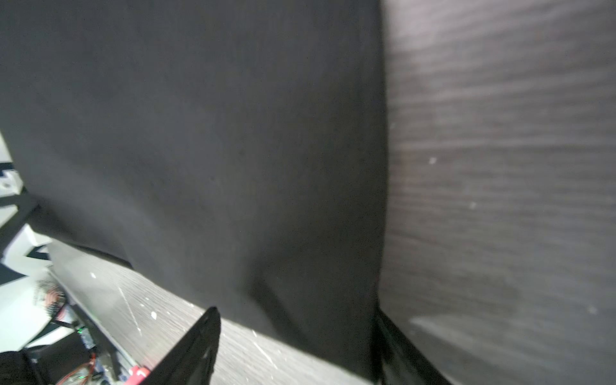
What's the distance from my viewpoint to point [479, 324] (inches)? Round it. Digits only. 3
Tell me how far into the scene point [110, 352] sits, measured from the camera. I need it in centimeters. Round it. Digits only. 37
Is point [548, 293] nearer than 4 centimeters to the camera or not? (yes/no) No.
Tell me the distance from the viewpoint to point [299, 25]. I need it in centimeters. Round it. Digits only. 6
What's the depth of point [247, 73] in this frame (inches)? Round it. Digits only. 3
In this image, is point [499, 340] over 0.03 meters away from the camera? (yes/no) Yes.
